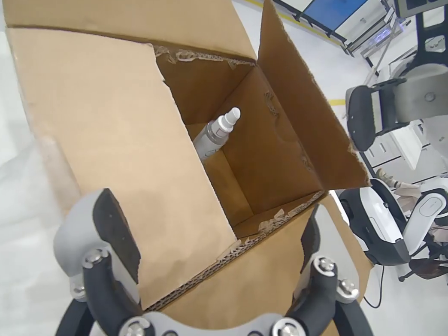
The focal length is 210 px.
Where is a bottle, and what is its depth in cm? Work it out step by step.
Pixel: (216, 130)
Edges: (208, 122), (226, 142)
Size in the image = sqrt((226 - 208)^2 + (142 - 122)^2) = 27 px
True size ≈ 3.7 cm
Depth = focal length * true size / size in the image = 210 * 3.7 / 27 = 28.8 cm
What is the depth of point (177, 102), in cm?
31.6
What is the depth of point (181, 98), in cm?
30.8
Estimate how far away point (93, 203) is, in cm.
9.4
